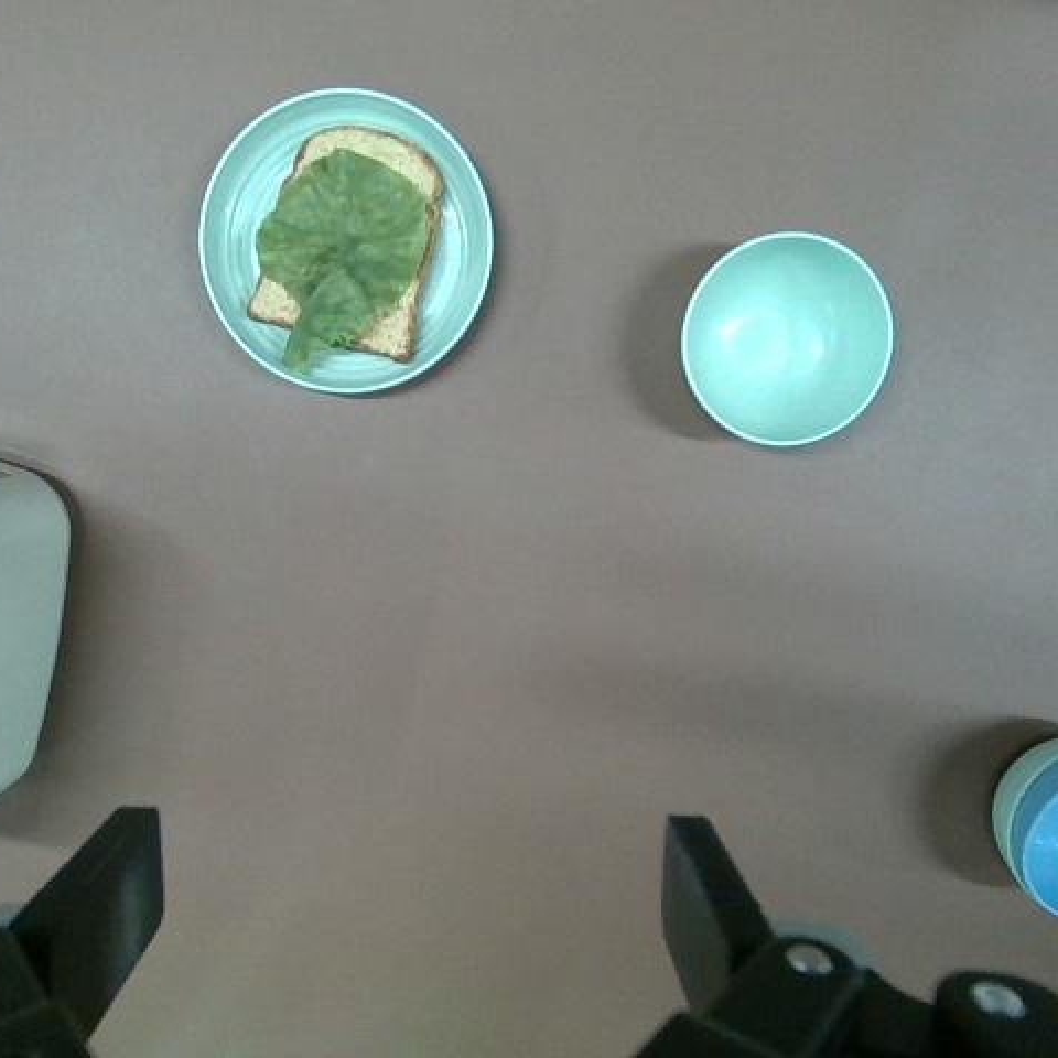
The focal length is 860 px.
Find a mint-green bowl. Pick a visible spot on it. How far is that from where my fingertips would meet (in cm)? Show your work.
Where the fingertips would meet: at (414, 861), depth ≈ 16.4 cm
Mint-green bowl: at (785, 331), depth ≈ 58.8 cm
Forward = object depth - fingertip depth = 58.8 - 16.4 = 42.4 cm
Right of the fingertips ≈ 23.0 cm
Down from the fingertips ≈ -20.5 cm
Total distance = sqrt(forward^2 + right^2 + down^2) = sqrt(42.4^2 + 23.0^2 + (-20.5)^2) = 52.4 cm
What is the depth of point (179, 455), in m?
0.623
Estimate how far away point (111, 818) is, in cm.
14.5
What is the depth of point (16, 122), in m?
0.593
